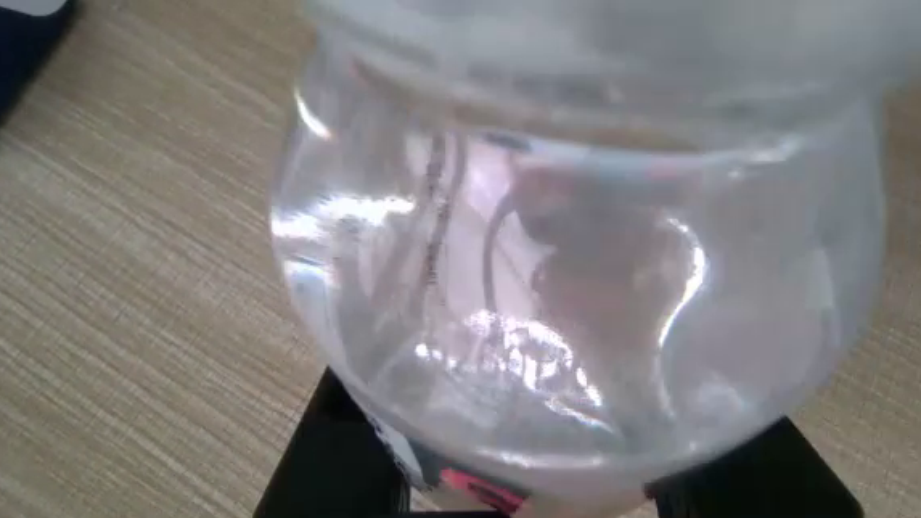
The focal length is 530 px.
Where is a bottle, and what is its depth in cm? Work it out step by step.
Location: (576, 200)
Edges: (283, 269), (878, 269)
Size in pixels = 878 - 283 = 595 px
Physical size ≈ 23.8 cm
Depth = focal length × physical size / size in pixels = 530 × 23.8 / 595 = 21.2 cm
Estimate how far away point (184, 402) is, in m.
0.192
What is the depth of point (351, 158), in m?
0.216
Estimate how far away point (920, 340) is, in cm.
21.1
